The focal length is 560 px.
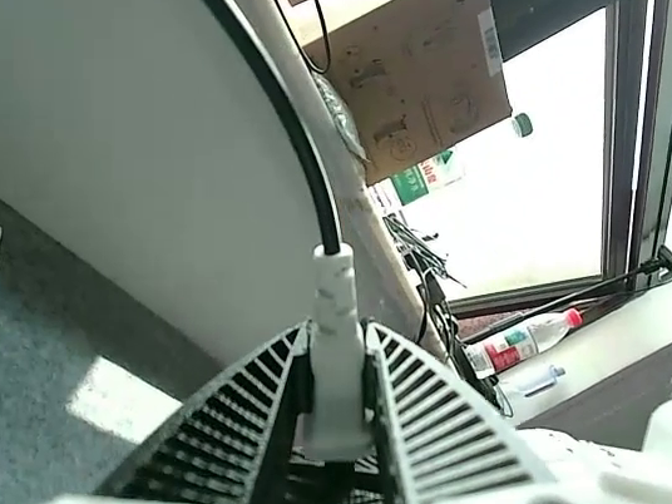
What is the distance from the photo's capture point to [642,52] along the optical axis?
155.0 cm

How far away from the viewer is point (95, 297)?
0.55m

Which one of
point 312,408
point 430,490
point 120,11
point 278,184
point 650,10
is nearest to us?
point 430,490

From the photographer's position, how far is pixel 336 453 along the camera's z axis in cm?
13.2

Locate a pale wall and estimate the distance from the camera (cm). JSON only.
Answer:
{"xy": [118, 123], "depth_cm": 44.8}

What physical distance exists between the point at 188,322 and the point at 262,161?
0.776 ft

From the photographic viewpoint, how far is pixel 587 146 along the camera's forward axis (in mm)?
1795

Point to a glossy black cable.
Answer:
(294, 123)

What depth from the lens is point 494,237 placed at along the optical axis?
2018 millimetres

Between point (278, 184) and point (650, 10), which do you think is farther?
point (650, 10)

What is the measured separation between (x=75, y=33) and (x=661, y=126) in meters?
1.78

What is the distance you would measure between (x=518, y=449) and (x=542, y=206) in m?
2.00

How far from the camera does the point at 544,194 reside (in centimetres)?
191.7

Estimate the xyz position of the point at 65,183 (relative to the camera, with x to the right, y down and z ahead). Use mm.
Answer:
(-219, -55, 471)

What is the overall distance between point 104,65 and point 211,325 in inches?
13.24

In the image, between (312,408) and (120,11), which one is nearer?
(312,408)

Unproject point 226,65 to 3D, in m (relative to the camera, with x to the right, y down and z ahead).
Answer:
(-0.083, -0.141, 0.436)

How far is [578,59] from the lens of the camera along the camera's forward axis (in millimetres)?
1562

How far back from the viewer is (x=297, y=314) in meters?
0.71
